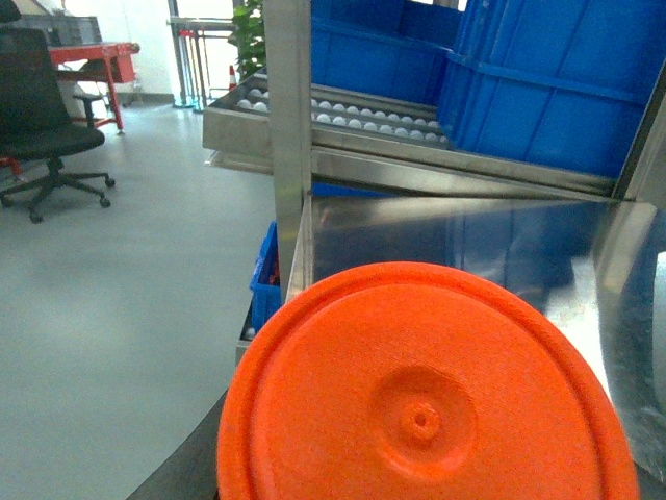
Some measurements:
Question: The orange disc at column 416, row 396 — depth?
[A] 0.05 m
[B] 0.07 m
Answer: [B]

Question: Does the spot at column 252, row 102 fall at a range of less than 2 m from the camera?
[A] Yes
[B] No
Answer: [A]

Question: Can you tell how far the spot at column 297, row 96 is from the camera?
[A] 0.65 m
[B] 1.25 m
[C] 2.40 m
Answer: [A]

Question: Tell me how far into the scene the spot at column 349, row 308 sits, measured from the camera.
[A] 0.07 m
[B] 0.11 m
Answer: [A]

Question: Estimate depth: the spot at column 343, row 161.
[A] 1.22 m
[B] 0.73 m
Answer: [B]

